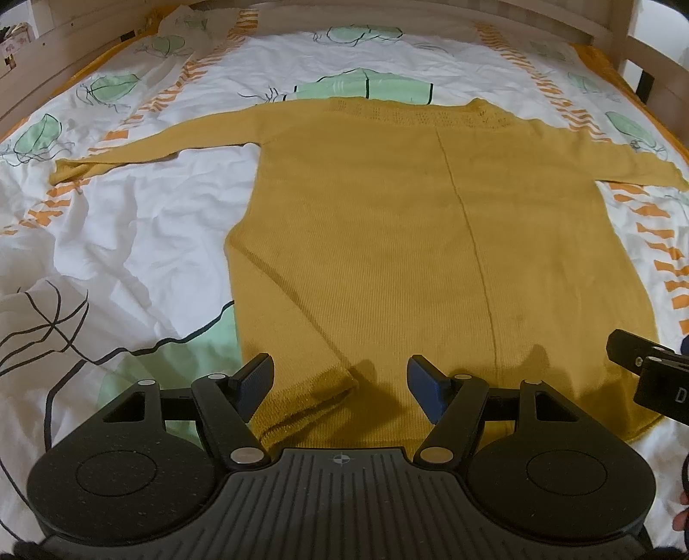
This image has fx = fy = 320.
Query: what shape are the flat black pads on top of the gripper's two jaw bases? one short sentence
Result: They are round, like discs.
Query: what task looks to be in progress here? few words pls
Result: Folding a garment on a bed
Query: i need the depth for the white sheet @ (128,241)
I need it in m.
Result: 0.270
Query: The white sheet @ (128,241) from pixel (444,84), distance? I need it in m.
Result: 0.536
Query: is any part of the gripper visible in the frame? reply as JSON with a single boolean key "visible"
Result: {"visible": true}
